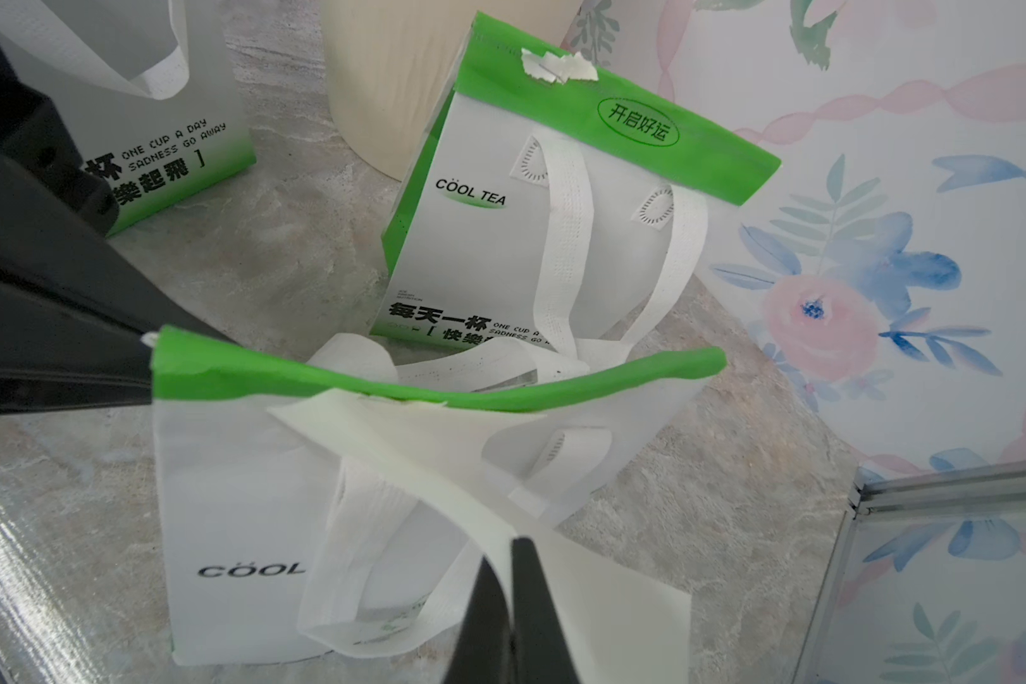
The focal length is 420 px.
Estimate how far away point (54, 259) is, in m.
0.10
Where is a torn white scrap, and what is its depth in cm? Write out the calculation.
Pixel: (552, 69)
Edge pixels: (523, 64), (596, 69)
Size in pixels = √((596 − 523)² + (69 − 64)²) = 73 px
Actual size ≈ 3.5 cm
Depth = focal length × actual size ÷ size in pixels = 420 × 3.5 ÷ 73 = 20.1 cm
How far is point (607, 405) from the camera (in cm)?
15.4
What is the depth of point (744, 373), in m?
0.58
